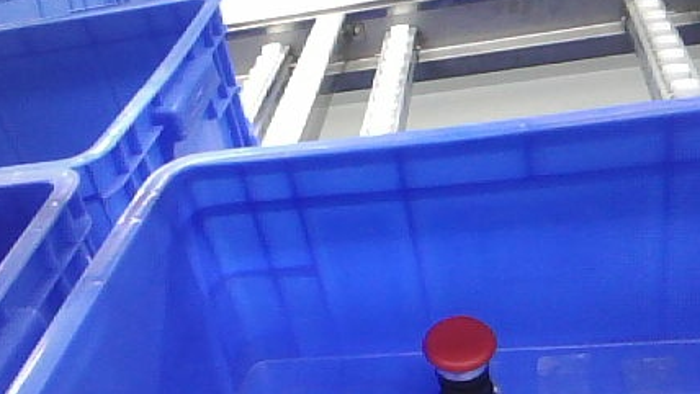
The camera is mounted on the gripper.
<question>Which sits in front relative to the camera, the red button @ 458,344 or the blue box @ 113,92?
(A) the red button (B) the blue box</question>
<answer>A</answer>
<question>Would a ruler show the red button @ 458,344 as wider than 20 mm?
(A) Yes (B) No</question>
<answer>A</answer>
